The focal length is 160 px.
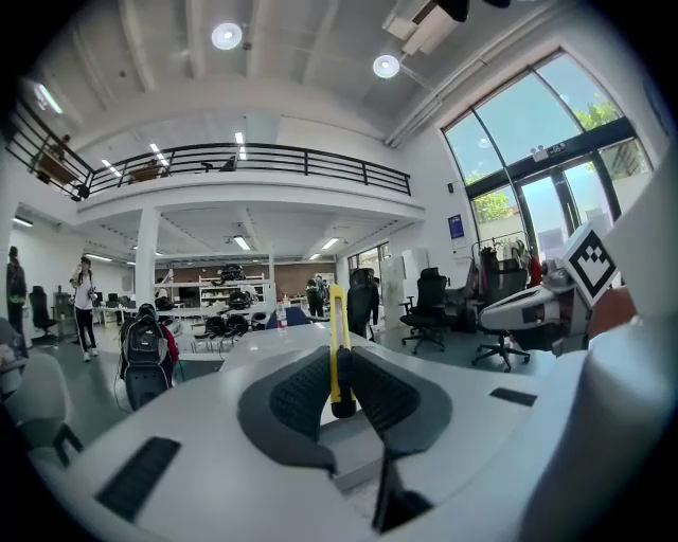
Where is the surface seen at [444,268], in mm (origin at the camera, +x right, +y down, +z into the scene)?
(2235, -64, 3038)

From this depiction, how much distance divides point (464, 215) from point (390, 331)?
2821mm

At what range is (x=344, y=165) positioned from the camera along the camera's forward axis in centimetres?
294.7

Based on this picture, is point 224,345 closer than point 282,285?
Yes

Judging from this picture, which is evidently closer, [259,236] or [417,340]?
[417,340]

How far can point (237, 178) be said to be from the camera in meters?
1.95

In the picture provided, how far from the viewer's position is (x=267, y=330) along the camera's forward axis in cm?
105.2

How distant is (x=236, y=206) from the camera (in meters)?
2.21

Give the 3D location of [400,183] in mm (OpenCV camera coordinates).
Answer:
(1538, -2175, 3533)

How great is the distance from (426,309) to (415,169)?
3.42m

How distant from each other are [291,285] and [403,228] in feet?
12.38

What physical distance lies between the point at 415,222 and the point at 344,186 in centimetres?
209.3

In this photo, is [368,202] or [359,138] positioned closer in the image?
[368,202]

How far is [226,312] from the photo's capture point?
1.91m

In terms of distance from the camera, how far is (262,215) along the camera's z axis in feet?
10.30

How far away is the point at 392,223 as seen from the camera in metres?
4.30

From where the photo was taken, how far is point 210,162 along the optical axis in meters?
2.11

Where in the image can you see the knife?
(338, 340)
